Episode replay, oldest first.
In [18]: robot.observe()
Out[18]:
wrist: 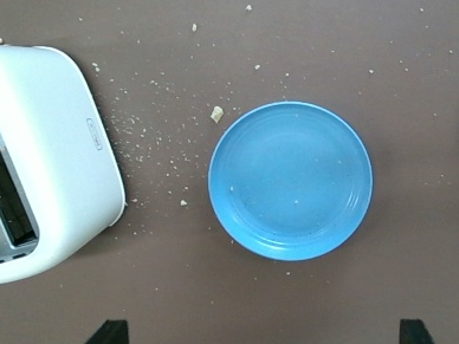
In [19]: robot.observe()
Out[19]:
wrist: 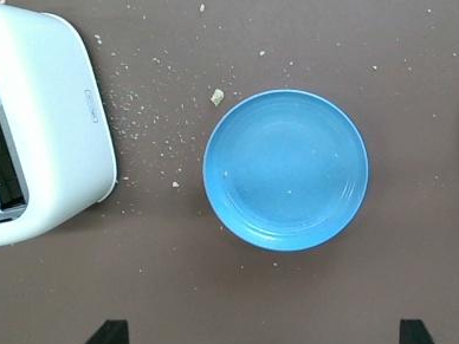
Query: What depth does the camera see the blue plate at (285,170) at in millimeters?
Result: 567
